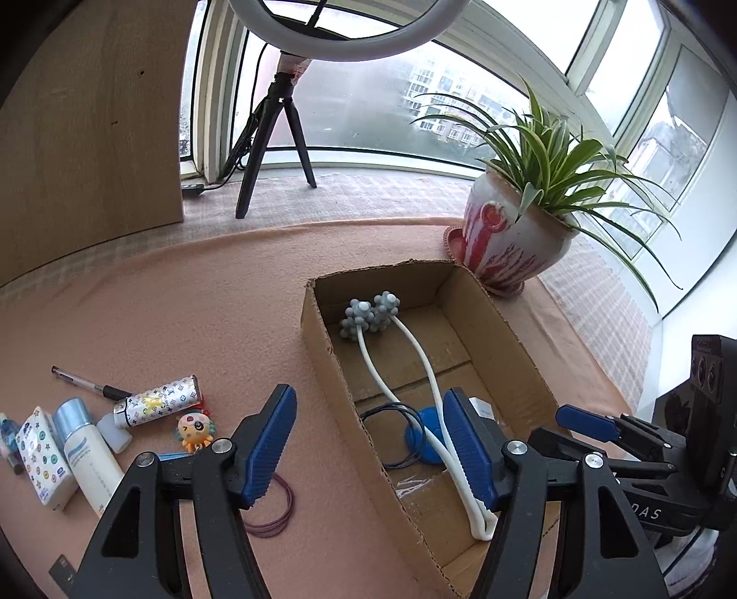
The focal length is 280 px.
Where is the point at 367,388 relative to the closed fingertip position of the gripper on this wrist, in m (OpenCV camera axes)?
(-0.002, 0.028, 0.103)

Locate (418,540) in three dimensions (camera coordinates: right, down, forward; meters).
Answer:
(0.027, 0.126, 0.119)

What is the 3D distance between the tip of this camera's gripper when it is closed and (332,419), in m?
0.10

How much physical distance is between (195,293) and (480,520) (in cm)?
32.6

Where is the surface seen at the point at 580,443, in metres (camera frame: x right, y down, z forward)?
(0.124, 0.077, 0.120)

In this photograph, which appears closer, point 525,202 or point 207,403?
point 525,202

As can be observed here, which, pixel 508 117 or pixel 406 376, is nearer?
pixel 406 376

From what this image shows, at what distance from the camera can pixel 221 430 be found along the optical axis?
18.1 centimetres

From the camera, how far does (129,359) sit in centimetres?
18.0

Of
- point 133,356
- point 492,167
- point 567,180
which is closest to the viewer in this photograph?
point 133,356

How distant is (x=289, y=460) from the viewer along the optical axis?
185 mm

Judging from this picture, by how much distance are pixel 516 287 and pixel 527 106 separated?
61.7cm

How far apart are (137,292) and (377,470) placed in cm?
27.8

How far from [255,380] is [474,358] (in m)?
0.21

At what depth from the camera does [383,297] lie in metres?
0.24

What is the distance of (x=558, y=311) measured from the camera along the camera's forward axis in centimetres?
41.5

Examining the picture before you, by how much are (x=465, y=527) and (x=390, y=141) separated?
64.5cm

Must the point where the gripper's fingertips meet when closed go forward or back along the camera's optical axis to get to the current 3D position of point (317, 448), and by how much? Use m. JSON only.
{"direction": "forward", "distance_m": 0.066}

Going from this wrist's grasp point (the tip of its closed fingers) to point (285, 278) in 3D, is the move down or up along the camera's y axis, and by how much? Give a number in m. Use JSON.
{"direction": "up", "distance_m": 0.072}

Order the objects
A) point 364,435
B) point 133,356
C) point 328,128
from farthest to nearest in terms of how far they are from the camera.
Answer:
point 328,128, point 133,356, point 364,435

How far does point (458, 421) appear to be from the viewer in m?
0.10

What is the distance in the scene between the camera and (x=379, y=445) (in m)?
0.21

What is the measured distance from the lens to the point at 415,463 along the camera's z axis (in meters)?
0.20

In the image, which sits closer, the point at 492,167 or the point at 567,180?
the point at 567,180

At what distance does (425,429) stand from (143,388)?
23.2cm

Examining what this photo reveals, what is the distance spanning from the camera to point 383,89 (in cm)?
41.0

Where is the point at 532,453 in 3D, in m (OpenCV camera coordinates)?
(0.049, 0.042, 0.067)
